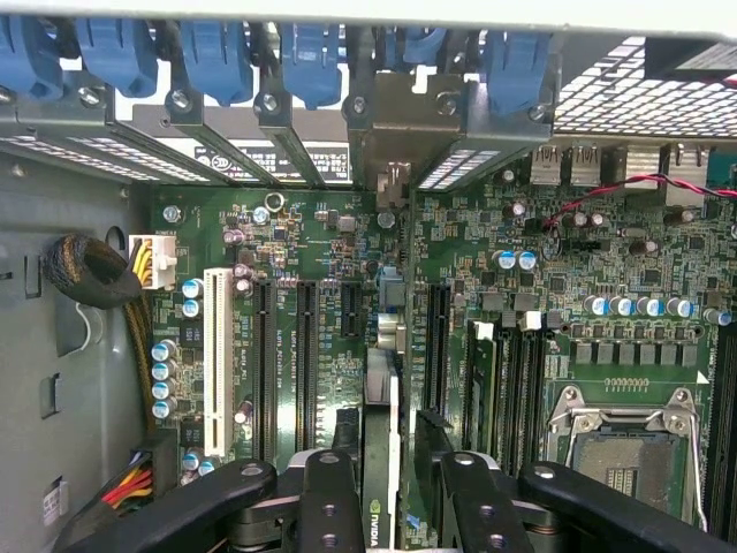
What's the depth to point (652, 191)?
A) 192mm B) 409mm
A
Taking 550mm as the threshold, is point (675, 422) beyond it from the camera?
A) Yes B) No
B
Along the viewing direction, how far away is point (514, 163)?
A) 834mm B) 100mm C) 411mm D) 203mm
D
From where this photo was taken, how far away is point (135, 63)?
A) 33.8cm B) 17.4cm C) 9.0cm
C
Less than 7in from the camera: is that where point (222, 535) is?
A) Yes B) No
A
